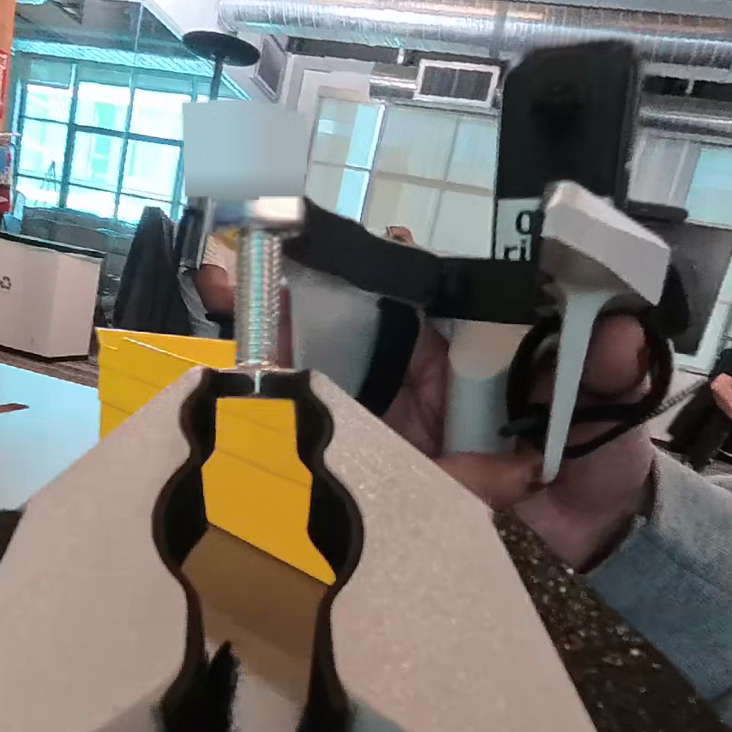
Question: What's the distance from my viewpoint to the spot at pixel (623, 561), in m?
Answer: 0.251

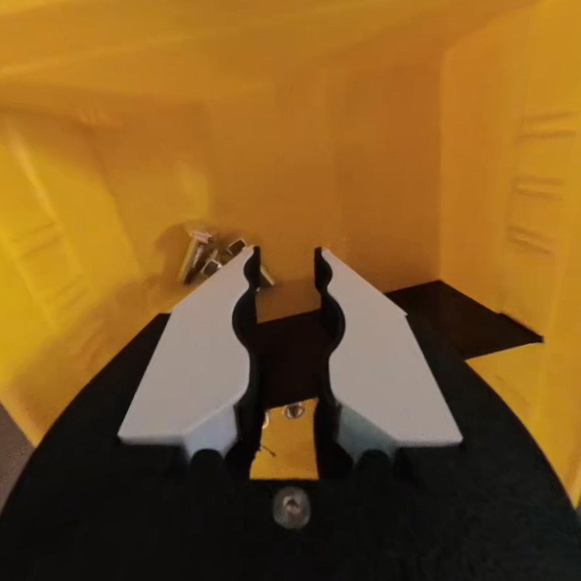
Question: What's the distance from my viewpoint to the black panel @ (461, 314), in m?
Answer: 0.178

